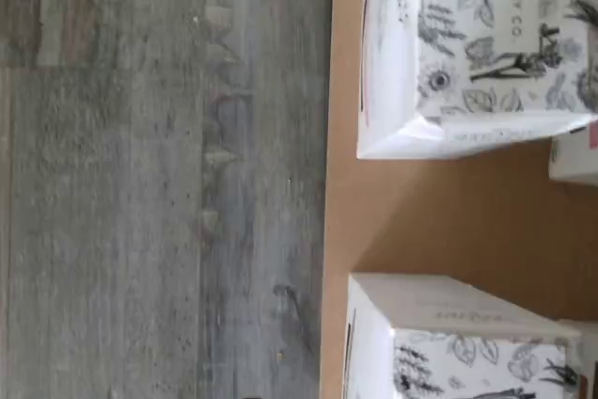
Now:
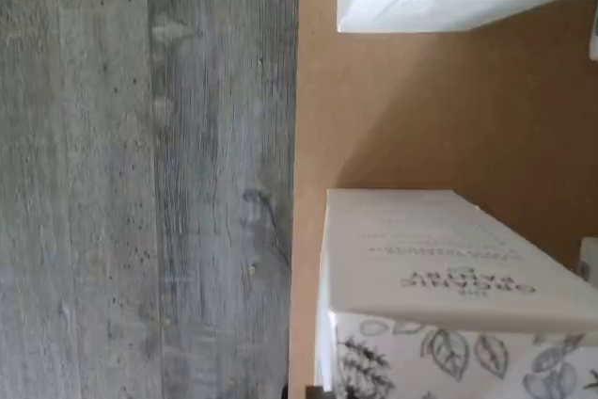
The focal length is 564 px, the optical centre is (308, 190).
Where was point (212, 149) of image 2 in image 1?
[249, 250]
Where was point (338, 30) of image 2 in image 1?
[358, 157]
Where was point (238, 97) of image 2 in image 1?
[271, 208]
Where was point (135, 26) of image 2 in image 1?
[191, 153]
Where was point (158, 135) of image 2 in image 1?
[204, 240]
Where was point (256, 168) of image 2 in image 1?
[284, 267]
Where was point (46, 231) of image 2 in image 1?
[103, 322]
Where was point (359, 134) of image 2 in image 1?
[375, 236]
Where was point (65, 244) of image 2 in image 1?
[119, 334]
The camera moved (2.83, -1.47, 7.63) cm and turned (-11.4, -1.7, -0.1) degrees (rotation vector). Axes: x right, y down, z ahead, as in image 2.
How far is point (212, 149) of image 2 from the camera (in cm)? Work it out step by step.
In image 1: (249, 250)
Lens distortion: small
Without the rotation = (249, 250) rotated by (11.4, 1.7, 0.1) degrees = (266, 137)
Parallax in x = 266 − 212 = 54 px
Pixels from centre = 266 − 308 = -42 px
Depth = (focal length × move right − pixels from centre × move ahead) ÷ parallax = (564 × 2.83 − (-42) × 7.63) ÷ 54 = (1596.12 − (-320.46)) ÷ 54 = 1916.58 ÷ 54 = 35.5 cm
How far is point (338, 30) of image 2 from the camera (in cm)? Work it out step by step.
In image 1: (358, 157)
Lens distortion: small
Without the rotation = (358, 157) rotated by (11.4, 1.7, 0.1) degrees = (377, 41)
Parallax in x = 377 − 338 = 39 px
Pixels from centre = 377 − 308 = 69 px
Depth = (focal length × move right − pixels from centre × move ahead) ÷ parallax = (564 × 2.83 − 69 × 7.63) ÷ 39 = (1596.12 − 526.47) ÷ 39 = 1069.65 ÷ 39 = 27.4 cm
